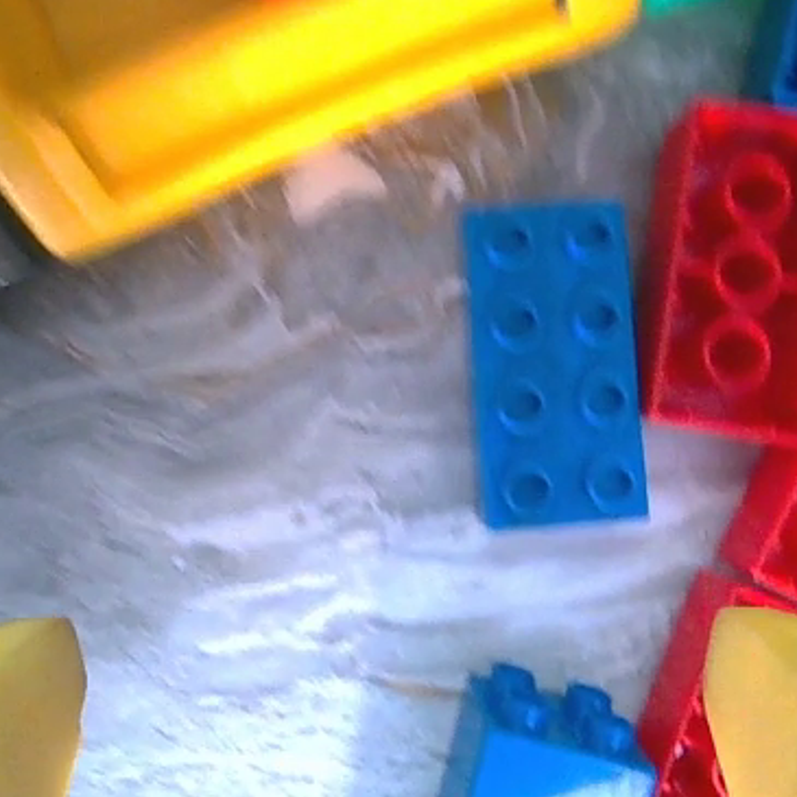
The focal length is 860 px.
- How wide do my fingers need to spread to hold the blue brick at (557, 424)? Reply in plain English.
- Approximately 0.032 m.
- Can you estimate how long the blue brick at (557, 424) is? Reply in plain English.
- close to 0.062 m
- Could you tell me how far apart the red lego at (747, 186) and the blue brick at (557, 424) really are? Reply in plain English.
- My estimate is 0.062 m.
